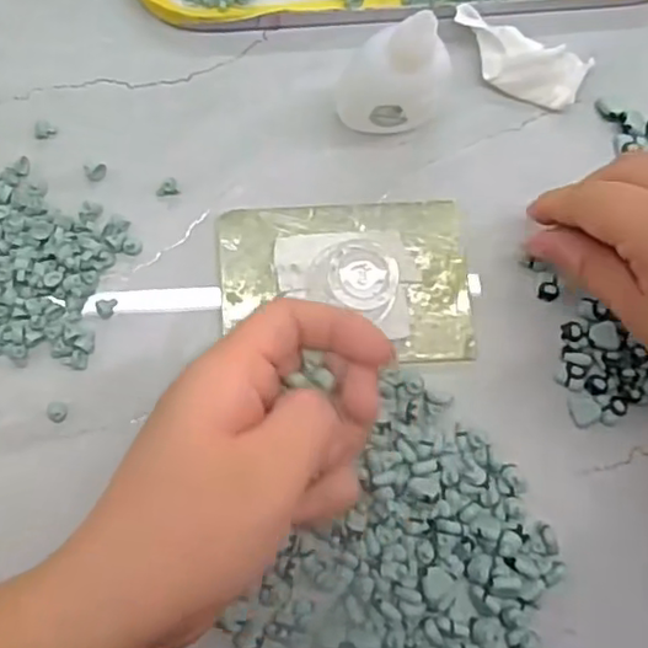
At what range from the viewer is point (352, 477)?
0.853ft

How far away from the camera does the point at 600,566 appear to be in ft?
1.06

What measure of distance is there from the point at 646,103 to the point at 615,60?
24 mm

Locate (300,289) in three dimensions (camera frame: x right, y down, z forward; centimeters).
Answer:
(-1.1, -1.6, 31.4)

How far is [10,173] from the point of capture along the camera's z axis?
30.6 cm

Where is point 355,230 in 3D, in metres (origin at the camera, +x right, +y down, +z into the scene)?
(0.013, -0.042, 0.320)

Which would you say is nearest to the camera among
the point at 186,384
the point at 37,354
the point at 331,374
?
the point at 186,384

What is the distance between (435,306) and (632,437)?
9.7 cm

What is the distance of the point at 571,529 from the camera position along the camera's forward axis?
322mm

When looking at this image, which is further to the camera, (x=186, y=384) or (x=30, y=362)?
(x=30, y=362)

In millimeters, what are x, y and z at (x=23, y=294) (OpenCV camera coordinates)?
(-128, -13, 301)

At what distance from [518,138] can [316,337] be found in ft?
0.50

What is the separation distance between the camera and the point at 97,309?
0.31 meters

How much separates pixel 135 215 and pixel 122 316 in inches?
1.77

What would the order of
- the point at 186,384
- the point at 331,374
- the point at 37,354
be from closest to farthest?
1. the point at 186,384
2. the point at 331,374
3. the point at 37,354

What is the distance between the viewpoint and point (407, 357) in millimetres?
317

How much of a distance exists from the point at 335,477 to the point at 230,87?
0.590 ft

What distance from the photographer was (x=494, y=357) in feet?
1.07

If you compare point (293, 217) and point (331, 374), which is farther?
point (293, 217)

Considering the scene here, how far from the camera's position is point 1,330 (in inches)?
11.84

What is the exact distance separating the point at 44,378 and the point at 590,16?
29.4 centimetres

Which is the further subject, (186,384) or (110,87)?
(110,87)

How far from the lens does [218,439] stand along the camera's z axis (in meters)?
0.21
